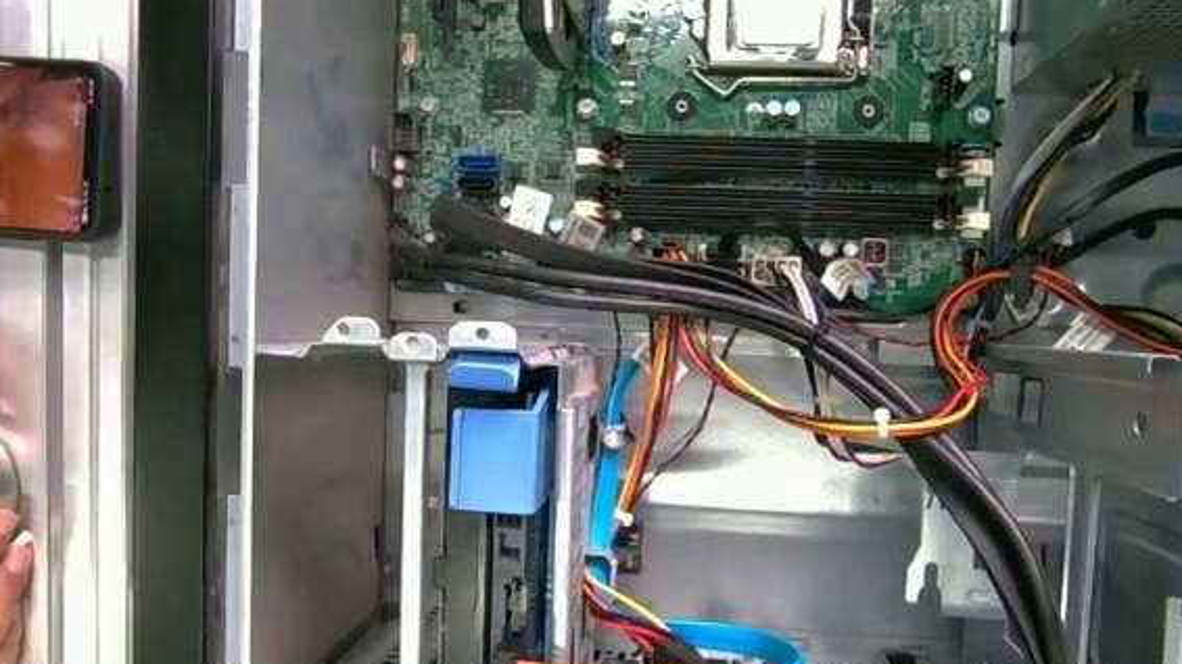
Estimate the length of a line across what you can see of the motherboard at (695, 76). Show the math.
True size ≈ 24.5 cm
Edge pixels: (400, 65), (994, 88)
Size in the image = sqrt((994 - 400)^2 + (88 - 65)^2) = 594 px
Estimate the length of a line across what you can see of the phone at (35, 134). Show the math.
True size ≈ 8.0 cm
Edge pixels: (35, 59), (35, 236)
Size in the image = 236 - 59 = 177 px
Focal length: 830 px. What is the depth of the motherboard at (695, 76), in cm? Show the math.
Distance = focal length * true size / size in the image = 830 * 24.5 / 594 = 34.2 cm
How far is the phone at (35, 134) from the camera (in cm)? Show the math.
Distance = focal length * true size / size in the image = 830 * 8.0 / 177 = 37.5 cm
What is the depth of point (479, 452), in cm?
21.0
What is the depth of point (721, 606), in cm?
36.7
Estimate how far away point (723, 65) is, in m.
0.336
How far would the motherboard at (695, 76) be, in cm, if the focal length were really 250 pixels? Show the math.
Distance = focal length * true size / size in the image = 250 * 24.5 / 594 = 10.3 cm
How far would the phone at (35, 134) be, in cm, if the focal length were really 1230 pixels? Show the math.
Distance = focal length * true size / size in the image = 1230 * 8.0 / 177 = 55.6 cm
